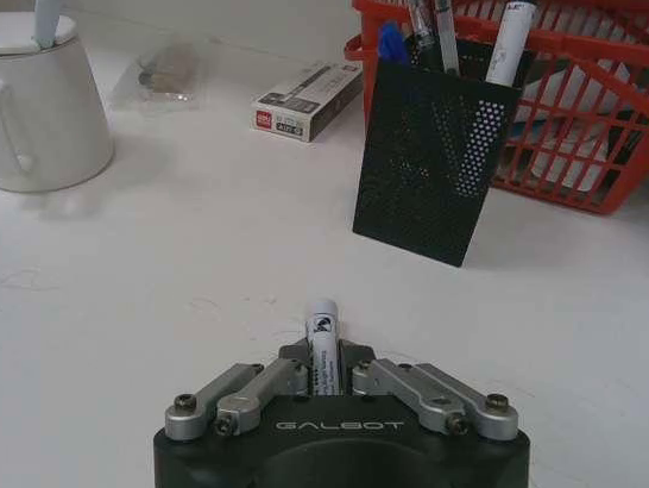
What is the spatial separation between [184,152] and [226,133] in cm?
4.6

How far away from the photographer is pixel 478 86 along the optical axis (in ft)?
0.73

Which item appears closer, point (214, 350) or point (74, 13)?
point (214, 350)

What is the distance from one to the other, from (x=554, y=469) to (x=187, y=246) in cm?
21.8

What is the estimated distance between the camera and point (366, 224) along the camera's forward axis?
29.5 centimetres

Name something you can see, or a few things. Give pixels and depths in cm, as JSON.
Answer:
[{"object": "small box", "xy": [307, 100], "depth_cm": 40.8}, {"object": "pen holder", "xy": [430, 155], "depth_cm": 25.2}]

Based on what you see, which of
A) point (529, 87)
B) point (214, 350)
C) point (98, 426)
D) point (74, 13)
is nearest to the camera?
point (98, 426)

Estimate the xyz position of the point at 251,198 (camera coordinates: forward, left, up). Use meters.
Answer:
(0.325, 0.052, 0.032)

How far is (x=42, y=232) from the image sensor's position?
27.8 centimetres

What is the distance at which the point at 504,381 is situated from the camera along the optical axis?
22.4 cm

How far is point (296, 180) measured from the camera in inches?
13.65

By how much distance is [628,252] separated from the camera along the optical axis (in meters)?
0.31

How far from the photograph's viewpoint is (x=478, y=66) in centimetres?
28.6

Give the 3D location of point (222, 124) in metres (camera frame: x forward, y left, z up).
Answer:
(0.410, 0.091, 0.106)

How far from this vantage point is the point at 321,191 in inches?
13.35

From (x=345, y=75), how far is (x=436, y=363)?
0.33 meters

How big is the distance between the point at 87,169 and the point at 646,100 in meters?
0.35

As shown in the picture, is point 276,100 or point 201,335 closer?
point 201,335
